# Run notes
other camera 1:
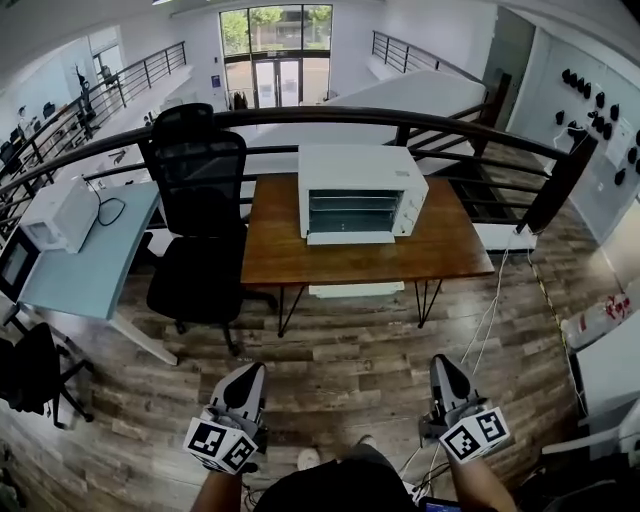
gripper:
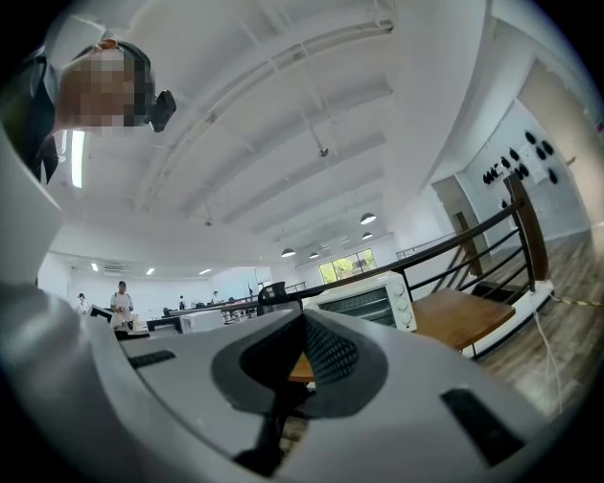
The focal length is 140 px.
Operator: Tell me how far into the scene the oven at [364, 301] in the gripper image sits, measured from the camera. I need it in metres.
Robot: 0.59 m.
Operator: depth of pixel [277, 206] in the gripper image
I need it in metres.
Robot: 4.51 m.
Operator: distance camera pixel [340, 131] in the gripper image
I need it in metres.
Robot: 2.59 m.
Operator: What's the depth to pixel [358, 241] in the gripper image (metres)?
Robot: 5.81 m.
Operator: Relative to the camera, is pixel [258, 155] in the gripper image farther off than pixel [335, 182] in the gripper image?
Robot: No.
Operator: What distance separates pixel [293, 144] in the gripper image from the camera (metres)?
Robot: 2.64 m.
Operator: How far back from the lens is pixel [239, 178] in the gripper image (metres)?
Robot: 3.09 m.
